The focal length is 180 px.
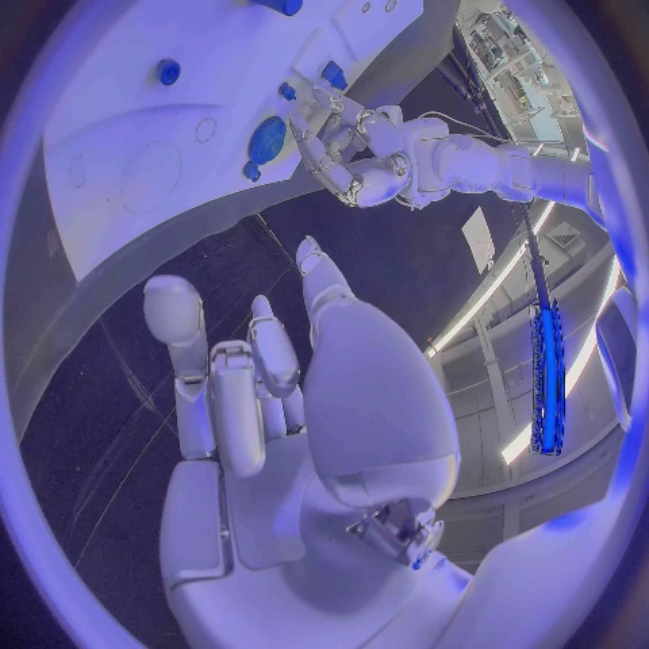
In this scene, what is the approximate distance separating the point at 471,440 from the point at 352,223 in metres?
2.535

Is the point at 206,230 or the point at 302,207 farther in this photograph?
the point at 302,207

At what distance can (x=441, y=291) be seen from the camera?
97.3cm

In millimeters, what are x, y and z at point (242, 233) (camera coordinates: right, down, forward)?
(-357, -348, 794)

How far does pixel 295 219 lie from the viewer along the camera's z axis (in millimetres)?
934

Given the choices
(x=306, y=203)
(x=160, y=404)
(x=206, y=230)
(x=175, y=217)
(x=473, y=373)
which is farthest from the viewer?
(x=473, y=373)

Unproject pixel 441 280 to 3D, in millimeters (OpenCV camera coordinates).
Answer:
(753, -214, 958)

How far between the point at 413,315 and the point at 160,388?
1.298m

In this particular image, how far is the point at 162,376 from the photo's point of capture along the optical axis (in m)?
0.546

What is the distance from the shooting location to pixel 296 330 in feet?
3.033

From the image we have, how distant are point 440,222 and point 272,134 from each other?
1.085 meters

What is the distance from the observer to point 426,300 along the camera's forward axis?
99.5 centimetres

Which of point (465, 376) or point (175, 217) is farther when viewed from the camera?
point (465, 376)

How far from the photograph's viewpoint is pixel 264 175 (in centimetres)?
27.5

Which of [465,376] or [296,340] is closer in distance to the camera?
[296,340]

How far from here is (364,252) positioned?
0.963 meters

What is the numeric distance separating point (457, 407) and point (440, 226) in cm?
226.7

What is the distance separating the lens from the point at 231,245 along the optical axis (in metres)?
0.758

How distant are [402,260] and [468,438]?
224.1 cm

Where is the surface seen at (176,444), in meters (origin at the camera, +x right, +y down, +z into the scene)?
(-0.563, 0.383, 0.547)

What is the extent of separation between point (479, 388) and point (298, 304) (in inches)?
101.31

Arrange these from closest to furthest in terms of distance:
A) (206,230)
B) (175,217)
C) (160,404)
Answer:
(175,217) → (206,230) → (160,404)

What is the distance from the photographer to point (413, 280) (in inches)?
38.40
